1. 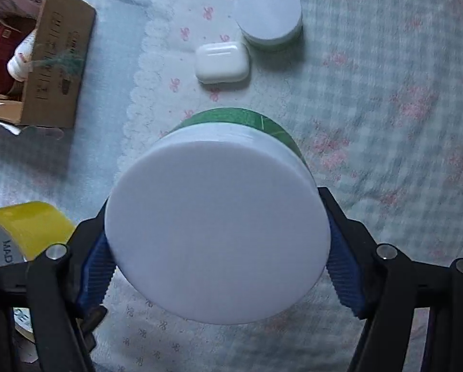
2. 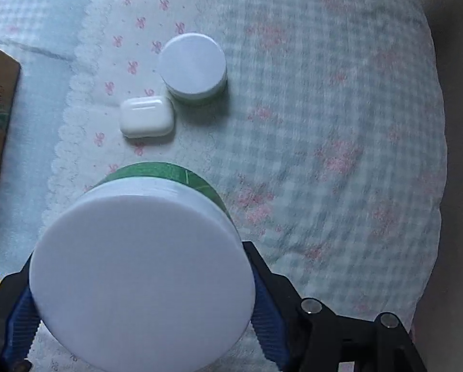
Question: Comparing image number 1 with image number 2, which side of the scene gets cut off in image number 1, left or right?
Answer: right

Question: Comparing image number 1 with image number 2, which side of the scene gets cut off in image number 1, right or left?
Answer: right

